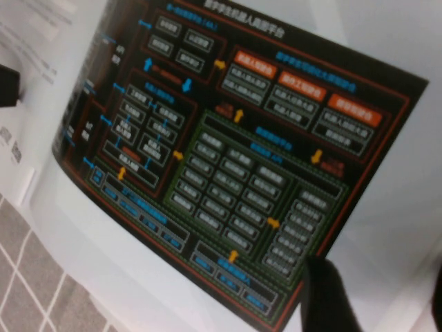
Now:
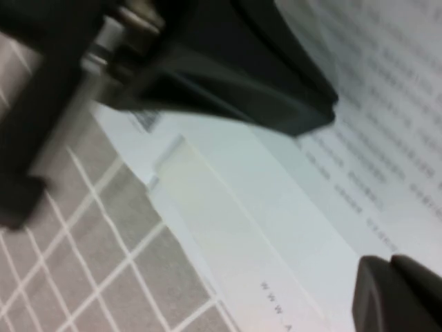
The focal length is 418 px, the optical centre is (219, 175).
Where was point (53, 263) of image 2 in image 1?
out of view
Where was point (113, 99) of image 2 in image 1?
moved
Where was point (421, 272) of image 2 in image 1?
on the gripper
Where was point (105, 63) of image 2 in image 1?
out of view
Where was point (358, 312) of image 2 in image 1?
on the gripper
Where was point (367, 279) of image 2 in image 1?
on the gripper
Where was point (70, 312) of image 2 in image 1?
out of view
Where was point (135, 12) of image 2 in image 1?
out of view
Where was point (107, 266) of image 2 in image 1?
out of view
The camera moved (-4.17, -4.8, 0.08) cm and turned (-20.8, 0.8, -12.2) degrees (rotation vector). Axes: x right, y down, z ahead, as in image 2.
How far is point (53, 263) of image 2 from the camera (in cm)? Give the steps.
Match in image 1: out of view, so can't triangulate
Depth ≈ 30.3 cm
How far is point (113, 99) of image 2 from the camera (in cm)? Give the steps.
Match in image 1: it moved, so can't triangulate
Depth ≈ 13.4 cm
